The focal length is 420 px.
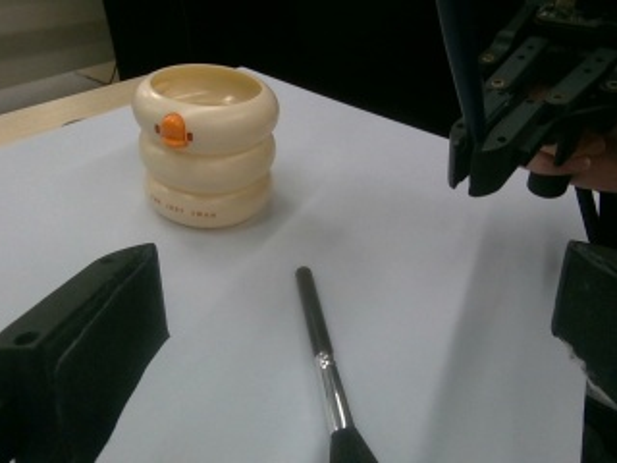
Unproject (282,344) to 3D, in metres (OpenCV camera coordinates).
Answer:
(-0.016, 0.068, 0.254)

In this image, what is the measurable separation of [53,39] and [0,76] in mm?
214

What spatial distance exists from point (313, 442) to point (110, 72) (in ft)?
6.083

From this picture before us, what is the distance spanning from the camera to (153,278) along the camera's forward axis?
0.282 ft

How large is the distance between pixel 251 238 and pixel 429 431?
0.182 m

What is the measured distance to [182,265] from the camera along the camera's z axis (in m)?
0.295

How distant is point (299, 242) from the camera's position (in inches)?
13.01

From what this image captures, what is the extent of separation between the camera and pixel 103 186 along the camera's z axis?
0.355m

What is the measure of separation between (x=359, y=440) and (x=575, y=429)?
0.131 meters

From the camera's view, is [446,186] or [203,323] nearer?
[203,323]

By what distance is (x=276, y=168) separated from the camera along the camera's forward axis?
0.412 metres

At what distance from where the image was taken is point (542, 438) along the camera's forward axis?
0.225 metres

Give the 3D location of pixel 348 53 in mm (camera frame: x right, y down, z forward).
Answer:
(104, -467, 1090)

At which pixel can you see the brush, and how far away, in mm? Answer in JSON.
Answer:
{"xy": [322, 357], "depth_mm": 240}

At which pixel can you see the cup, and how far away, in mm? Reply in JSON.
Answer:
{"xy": [207, 145], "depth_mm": 275}

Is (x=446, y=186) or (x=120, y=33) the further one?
(x=120, y=33)

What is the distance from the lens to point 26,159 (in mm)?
372

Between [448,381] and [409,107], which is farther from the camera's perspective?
[409,107]

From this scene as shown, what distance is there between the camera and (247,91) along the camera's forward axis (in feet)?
1.072
